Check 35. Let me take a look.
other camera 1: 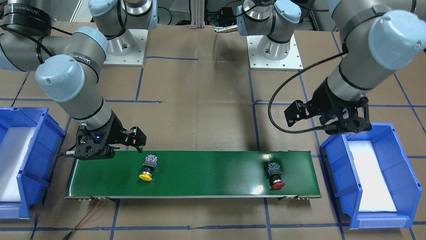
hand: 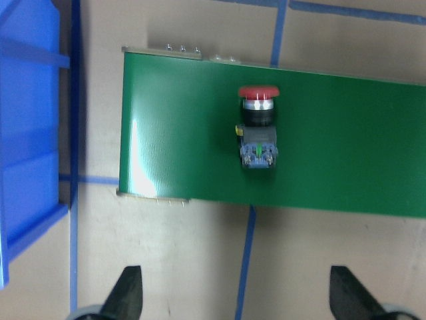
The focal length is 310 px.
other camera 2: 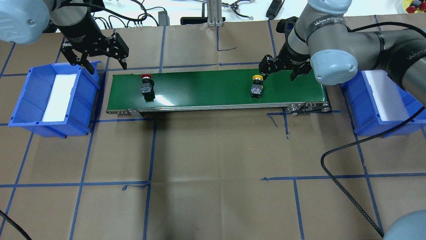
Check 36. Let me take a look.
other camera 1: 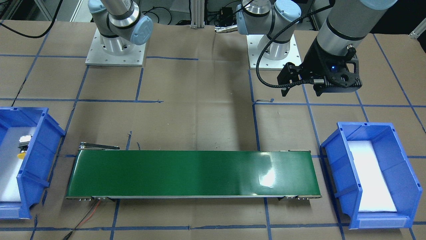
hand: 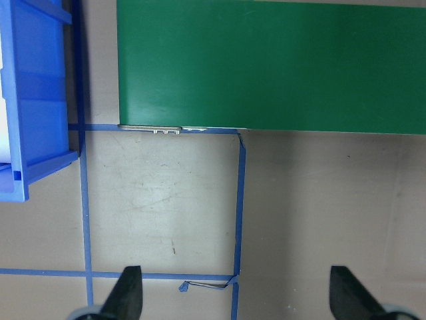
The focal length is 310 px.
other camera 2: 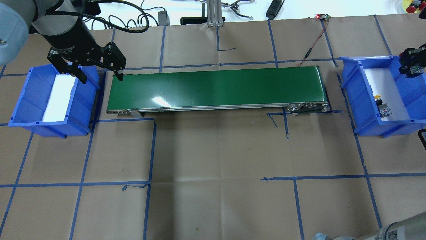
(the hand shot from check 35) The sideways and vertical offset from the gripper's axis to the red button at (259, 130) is 0.032 meters right and 0.071 meters up.
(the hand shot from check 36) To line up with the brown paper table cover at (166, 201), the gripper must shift left.
